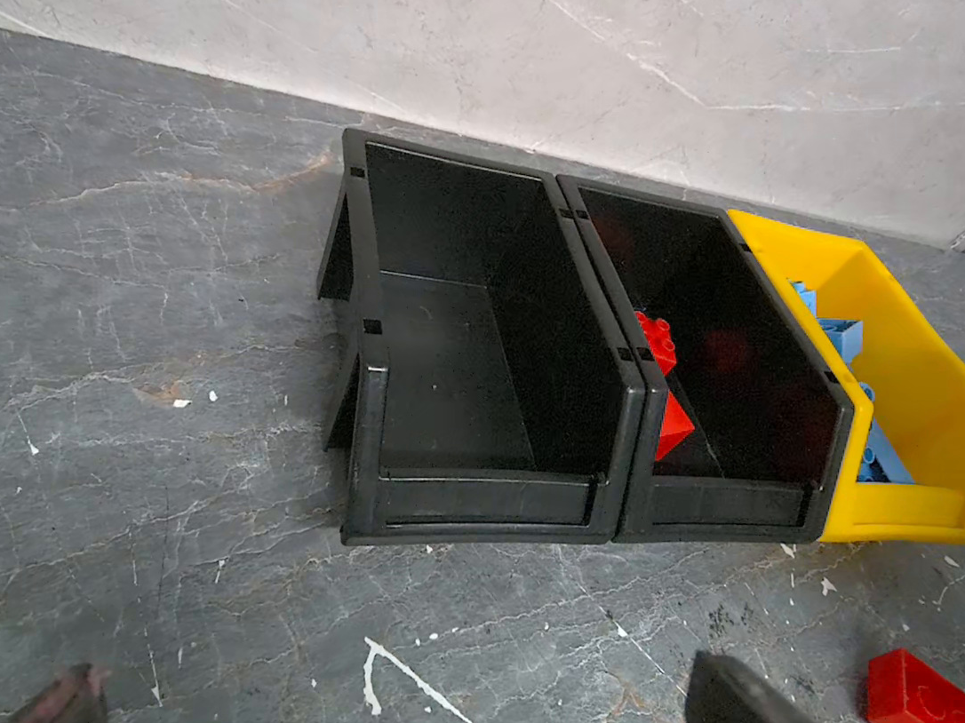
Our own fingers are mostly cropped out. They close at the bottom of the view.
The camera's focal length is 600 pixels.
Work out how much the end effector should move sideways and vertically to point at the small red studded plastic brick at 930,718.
right 0.234 m, down 0.161 m
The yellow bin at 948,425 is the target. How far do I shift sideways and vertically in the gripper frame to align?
right 0.315 m, down 0.095 m
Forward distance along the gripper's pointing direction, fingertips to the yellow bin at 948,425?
0.227 m
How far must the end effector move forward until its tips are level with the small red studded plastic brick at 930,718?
0.107 m
